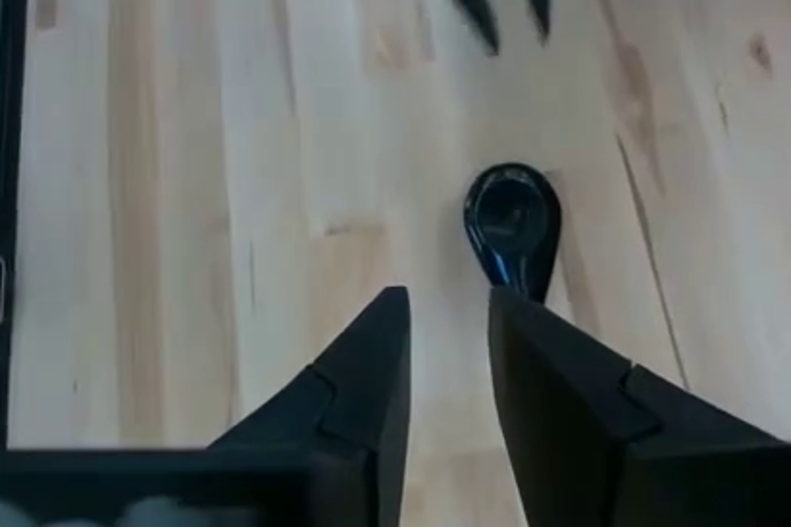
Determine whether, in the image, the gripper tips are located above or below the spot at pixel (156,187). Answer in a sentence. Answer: The gripper tips appear below the spot at pixel (156,187) in the image.
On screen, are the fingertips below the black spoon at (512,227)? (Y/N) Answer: Y.
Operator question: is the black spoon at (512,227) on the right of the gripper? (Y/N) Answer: Y
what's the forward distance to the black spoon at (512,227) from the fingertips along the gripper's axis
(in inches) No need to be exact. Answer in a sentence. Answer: In the gripper's forward direction, the gap from the tips to the black spoon at (512,227) measures 8 in.
